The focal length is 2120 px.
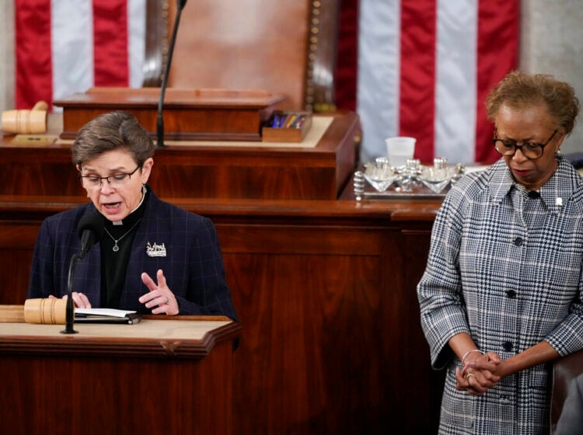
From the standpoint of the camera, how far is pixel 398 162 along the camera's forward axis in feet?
28.2

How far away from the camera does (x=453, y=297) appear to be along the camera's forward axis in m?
5.96

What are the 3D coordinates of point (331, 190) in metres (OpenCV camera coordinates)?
(0.15, -0.10, 7.80)

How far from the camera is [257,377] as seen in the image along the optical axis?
7.66 metres

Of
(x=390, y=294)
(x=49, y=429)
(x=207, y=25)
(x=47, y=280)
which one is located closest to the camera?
(x=49, y=429)

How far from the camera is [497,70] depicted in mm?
11453

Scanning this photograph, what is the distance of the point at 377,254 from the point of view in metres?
7.48

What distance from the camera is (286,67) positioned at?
36.1ft

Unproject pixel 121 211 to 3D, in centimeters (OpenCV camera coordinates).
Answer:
(-48, -2, 598)

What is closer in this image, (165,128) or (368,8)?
(165,128)

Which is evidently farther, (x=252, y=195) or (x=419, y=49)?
(x=419, y=49)

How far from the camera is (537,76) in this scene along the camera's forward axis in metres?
5.69

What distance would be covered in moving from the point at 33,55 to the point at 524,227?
6.78 metres

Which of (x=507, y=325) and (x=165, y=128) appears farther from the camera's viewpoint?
(x=165, y=128)

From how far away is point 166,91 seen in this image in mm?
9180

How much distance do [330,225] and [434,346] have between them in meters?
1.63

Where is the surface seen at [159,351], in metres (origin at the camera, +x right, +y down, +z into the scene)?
(-0.31, 0.31, 4.95)

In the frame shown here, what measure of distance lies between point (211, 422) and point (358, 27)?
264 inches

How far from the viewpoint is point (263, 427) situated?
766 cm

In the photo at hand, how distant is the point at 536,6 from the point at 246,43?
1.52m

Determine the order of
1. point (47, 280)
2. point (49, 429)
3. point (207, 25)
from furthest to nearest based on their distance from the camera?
point (207, 25) → point (47, 280) → point (49, 429)

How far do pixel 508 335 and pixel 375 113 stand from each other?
6091 millimetres

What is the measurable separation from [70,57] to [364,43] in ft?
5.68
